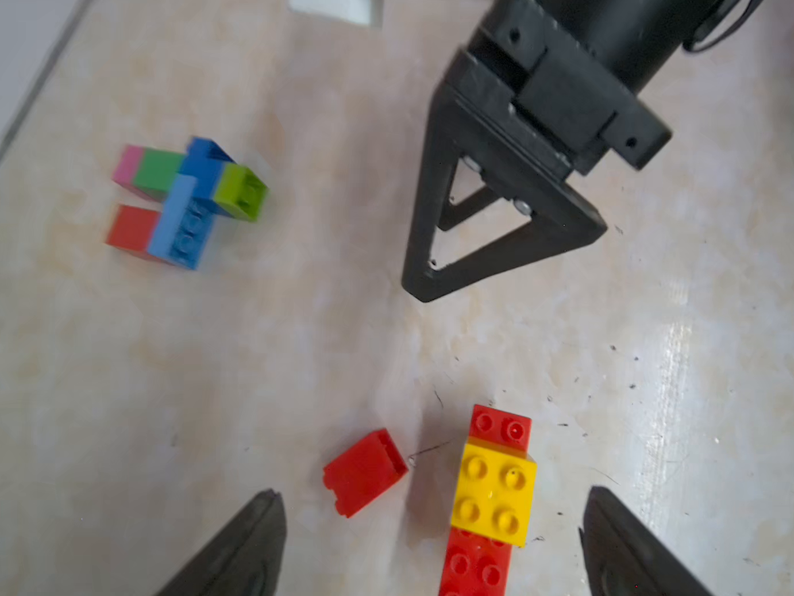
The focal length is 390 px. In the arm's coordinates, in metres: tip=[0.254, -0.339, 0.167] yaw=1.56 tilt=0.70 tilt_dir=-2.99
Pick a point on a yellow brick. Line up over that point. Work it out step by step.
Yellow brick: at (493, 496)
Spot straight below the gripper: (460, 436)
Gap right in the image ≈ 0.018 m
Gap up in the image ≈ -0.013 m
Image right, in the arm's axes = (cos(yaw), sin(yaw)) = (cos(1.56), sin(1.56)) = (0.011, 1.000)
Image up, in the arm's axes = (-sin(yaw), cos(yaw)) = (-1.000, 0.011)
Move = gap right × image right + gap up × image up = 0.018 × (0.011, 1.000) + (-0.013) × (-1.000, 0.011) = (0.013, 0.018) m
Goal = tip + move = (0.254, -0.339) + (0.013, 0.018) = (0.267, -0.321) m
Length of the move = √(0.013² + 0.018²) = 0.022 m
Lined up before moving (within 0.02 m)? 0.022 ≥ 0.02, so no
